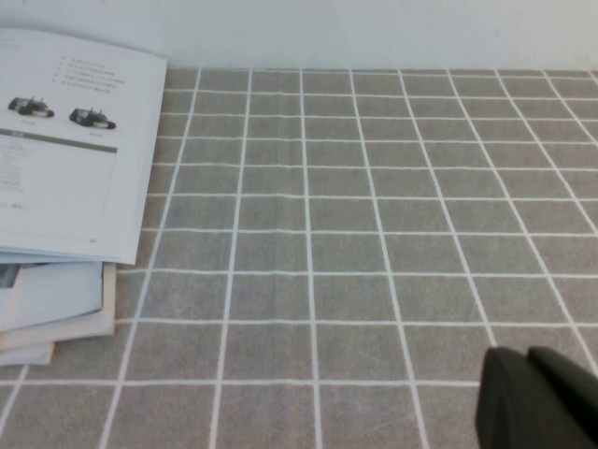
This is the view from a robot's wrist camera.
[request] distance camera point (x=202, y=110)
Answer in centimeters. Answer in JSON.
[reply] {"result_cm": 49.2}
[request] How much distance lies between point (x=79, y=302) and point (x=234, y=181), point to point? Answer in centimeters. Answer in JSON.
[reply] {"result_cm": 14.9}
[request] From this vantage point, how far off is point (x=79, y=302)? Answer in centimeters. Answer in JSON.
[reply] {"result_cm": 30.7}
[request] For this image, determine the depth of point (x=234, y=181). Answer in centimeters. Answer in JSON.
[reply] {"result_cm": 41.4}
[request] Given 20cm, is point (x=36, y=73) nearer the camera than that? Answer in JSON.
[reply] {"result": false}
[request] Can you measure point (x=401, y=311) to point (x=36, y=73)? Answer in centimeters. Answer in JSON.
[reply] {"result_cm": 34.3}
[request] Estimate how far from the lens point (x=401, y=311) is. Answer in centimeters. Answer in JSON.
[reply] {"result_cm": 32.5}
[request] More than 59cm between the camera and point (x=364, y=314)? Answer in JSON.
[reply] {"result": false}
